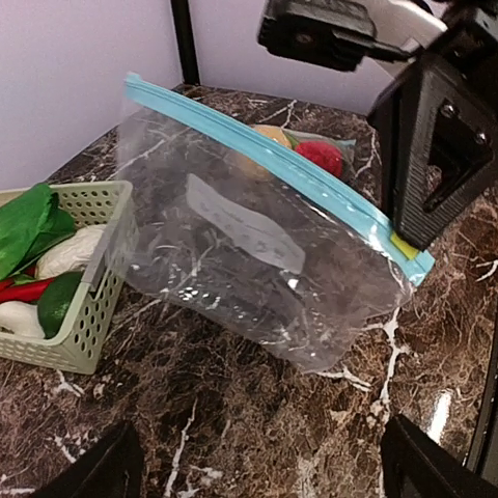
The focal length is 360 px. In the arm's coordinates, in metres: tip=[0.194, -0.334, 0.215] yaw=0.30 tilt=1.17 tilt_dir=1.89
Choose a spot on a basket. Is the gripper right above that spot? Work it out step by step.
Basket: pixel (95, 202)
Going straight down, the gripper lands at: (271, 491)
Gap right in the picture ≈ -0.203 m
Gap up in the picture ≈ 0.295 m
Picture right, in the arm's axes = (cos(yaw), sin(yaw)) = (cos(0.30), sin(0.30)) = (0.955, 0.296)
Picture up, in the arm's axes = (-sin(yaw), cos(yaw)) = (-0.296, 0.955)
Move = gap right × picture right + gap up × picture up = -0.203 × (0.955, 0.296) + 0.295 × (-0.296, 0.955) = (-0.281, 0.222) m
Target = tip + move = (0.194, -0.334) + (-0.281, 0.222) = (-0.087, -0.112) m
Length of the move = √((-0.281)² + 0.222²) = 0.358 m
Lined up (within 0.02 m)? 0.358 ≥ 0.02, so no
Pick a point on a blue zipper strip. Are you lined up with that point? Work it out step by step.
Blue zipper strip: pixel (331, 194)
Going straight down, the gripper lands at: (271, 491)
Gap right in the picture ≈ 0.032 m
Gap up in the picture ≈ 0.097 m
Picture right, in the arm's axes = (cos(yaw), sin(yaw)) = (cos(0.30), sin(0.30)) = (0.955, 0.296)
Picture up, in the arm's axes = (-sin(yaw), cos(yaw)) = (-0.296, 0.955)
Move = gap right × picture right + gap up × picture up = 0.032 × (0.955, 0.296) + 0.097 × (-0.296, 0.955) = (0.002, 0.102) m
Target = tip + move = (0.194, -0.334) + (0.002, 0.102) = (0.196, -0.232) m
Length of the move = √(0.002² + 0.102²) = 0.102 m
Lined up (within 0.02 m)? 0.102 ≥ 0.02, so no
